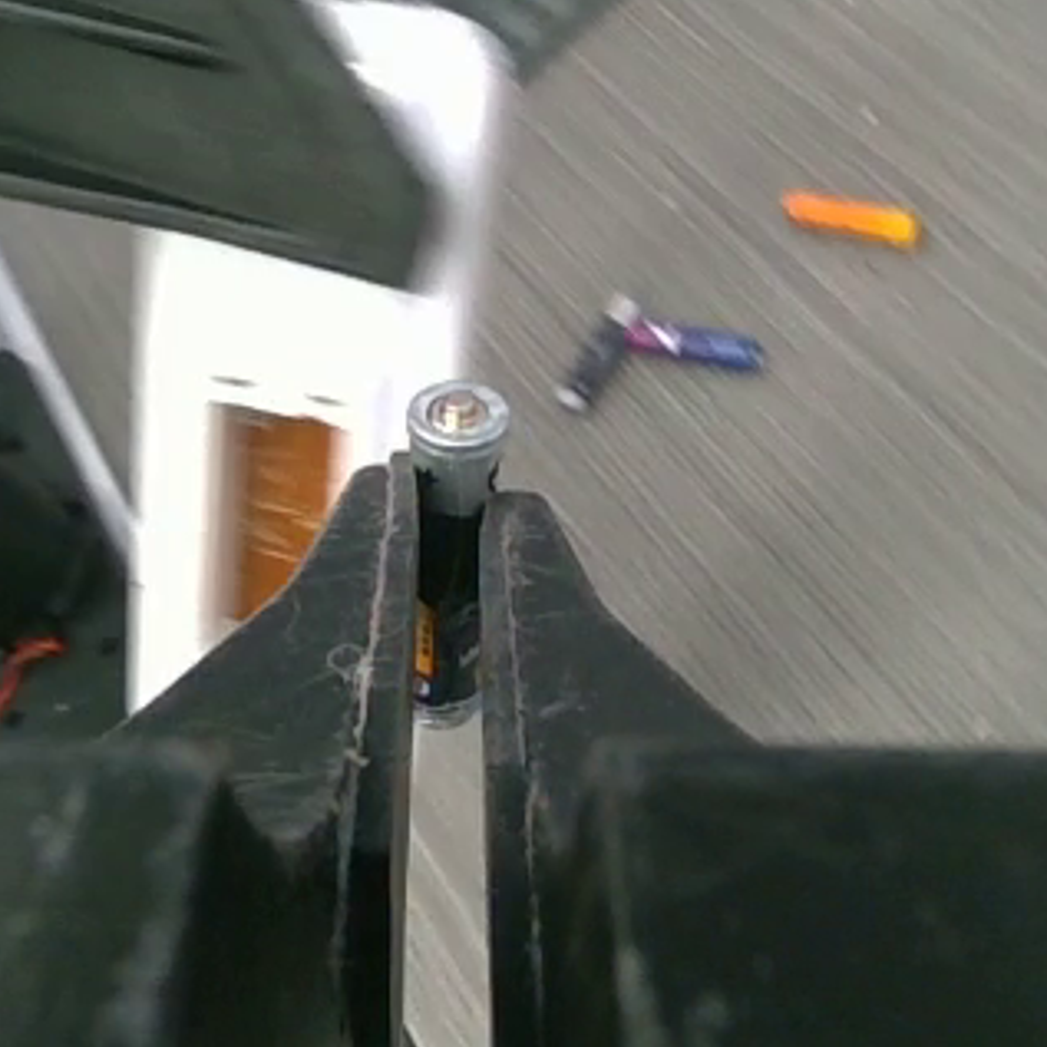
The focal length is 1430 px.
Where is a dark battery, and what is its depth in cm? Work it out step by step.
Position in the image: (602, 355)
Opposite edges: (572, 411), (632, 300)
Size in pixels = sqrt((632 - 572)**2 + (411 - 300)**2) = 126 px
True size ~ 4.2 cm
Depth = focal length * true size / size in pixels = 1430 * 4.2 / 126 = 47.7 cm
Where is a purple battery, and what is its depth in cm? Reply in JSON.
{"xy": [691, 345], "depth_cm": 45.7}
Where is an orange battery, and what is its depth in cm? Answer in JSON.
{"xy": [817, 213], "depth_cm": 46.5}
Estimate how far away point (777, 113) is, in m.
0.500
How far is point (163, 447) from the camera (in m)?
0.216
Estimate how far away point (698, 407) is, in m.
0.455
